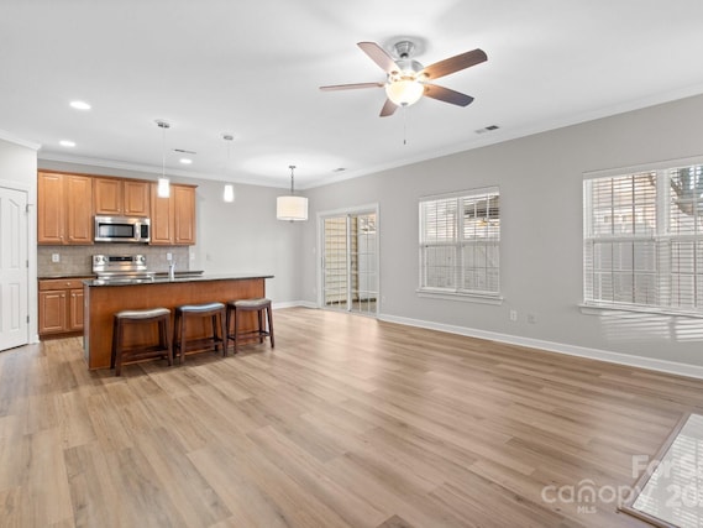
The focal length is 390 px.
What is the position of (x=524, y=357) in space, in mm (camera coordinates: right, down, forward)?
(1960, 1063, 4290)

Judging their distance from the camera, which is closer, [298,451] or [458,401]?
[298,451]

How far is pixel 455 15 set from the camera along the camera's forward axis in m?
2.50

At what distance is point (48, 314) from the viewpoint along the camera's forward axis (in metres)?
5.56

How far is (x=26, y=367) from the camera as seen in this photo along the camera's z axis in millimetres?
4228

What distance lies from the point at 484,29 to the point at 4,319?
6.21 metres

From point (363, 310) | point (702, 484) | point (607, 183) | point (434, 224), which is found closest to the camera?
point (702, 484)

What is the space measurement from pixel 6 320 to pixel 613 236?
7.34 metres

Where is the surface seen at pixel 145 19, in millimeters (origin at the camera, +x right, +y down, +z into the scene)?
(-1360, -1616, 2594)

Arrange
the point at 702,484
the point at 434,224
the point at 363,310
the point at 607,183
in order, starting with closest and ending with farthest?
the point at 702,484 < the point at 607,183 < the point at 434,224 < the point at 363,310

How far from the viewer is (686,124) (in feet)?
11.8

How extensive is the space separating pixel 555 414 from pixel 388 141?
3960 millimetres

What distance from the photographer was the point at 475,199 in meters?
5.43

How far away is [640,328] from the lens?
3905 mm

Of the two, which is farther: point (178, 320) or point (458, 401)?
point (178, 320)

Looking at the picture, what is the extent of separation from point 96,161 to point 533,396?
7000 mm

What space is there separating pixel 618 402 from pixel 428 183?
392cm

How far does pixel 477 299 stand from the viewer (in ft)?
17.6

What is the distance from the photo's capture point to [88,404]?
3155 mm

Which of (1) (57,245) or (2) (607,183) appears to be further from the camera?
(1) (57,245)

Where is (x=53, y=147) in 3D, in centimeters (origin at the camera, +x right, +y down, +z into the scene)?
(-423, -165, 564)

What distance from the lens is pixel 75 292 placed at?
578 centimetres

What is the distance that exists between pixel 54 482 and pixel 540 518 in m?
2.46
